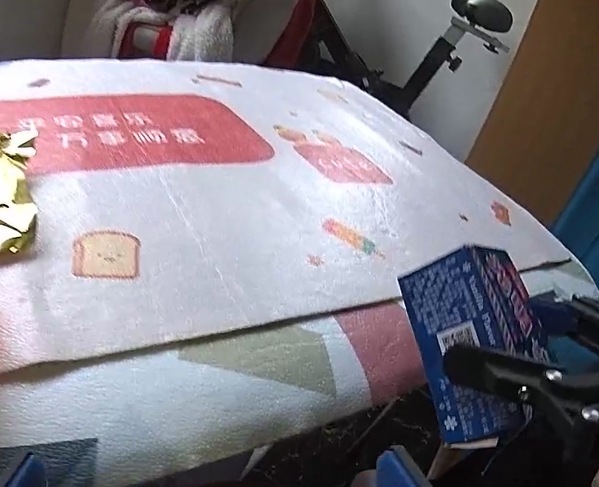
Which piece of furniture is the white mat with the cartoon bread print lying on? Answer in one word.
Table

Compute the depth of the carton at [470, 338] in camera coordinates. [cm]
18.4 cm

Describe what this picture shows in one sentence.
A black gripper holds a small dark blue box beside a table covered with a white mat that has red Chinese-text panels and cartoon food prints, with a crumpled gold item at the left edge.

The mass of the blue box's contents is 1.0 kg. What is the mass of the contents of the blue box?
1.0 kg

How far from the camera would you say the spot at pixel [362, 176] is? [cm]
46.5 cm

closer to camera: the point at [433, 49] or the spot at pixel [326, 221]?
The spot at pixel [326, 221]

How far away does the table at [211, 190] sit from the point where this was shot? [cm]
34.8 cm

